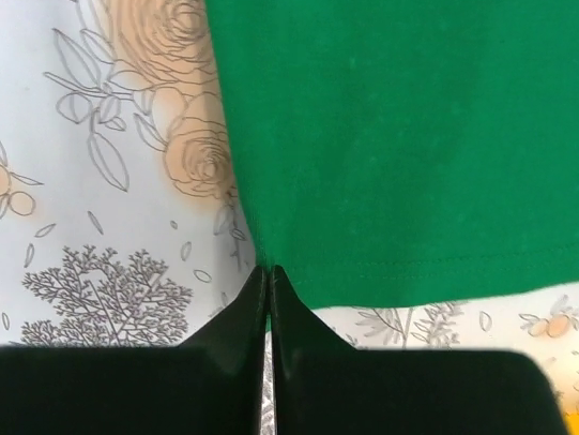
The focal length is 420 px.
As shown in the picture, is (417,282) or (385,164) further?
(417,282)

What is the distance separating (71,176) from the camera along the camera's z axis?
131mm

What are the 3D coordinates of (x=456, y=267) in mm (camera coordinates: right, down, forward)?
(67, 20, 171)

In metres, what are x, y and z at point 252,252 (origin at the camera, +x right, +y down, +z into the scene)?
(-0.014, 0.013, 0.154)

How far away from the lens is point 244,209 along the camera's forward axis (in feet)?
0.476

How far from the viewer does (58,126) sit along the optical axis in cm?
12.4

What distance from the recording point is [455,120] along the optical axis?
144mm

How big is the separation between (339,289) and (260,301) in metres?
0.066

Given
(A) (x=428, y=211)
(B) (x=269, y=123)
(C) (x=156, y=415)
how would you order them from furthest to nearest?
(A) (x=428, y=211) → (B) (x=269, y=123) → (C) (x=156, y=415)

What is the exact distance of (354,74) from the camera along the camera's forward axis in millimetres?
133

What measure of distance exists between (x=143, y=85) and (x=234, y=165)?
3.7 centimetres

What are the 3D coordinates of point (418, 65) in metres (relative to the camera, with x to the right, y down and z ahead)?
(0.041, -0.048, 0.134)

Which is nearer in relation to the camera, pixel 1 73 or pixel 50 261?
pixel 1 73

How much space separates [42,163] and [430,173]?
0.129 meters

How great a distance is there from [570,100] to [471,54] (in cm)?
4.4

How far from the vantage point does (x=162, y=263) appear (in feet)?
0.491

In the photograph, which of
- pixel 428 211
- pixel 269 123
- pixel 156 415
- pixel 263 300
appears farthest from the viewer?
pixel 428 211

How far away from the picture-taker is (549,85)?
0.145 m

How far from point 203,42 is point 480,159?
0.102 m

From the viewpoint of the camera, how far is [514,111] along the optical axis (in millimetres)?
147

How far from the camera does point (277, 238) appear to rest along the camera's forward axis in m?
0.151

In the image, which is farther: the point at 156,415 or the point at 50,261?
the point at 50,261
